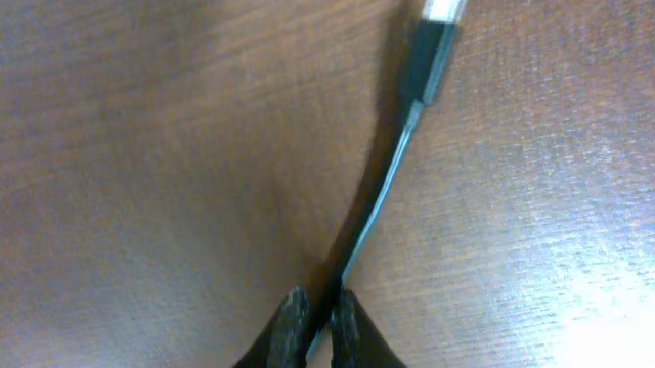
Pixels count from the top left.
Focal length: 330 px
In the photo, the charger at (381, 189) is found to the right of the gripper.
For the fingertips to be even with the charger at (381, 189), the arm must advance 0.013 metres.
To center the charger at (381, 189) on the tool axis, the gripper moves 0.016 metres right and 0.030 metres up.
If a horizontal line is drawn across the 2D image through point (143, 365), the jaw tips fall above it.
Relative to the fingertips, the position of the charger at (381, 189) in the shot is higher.
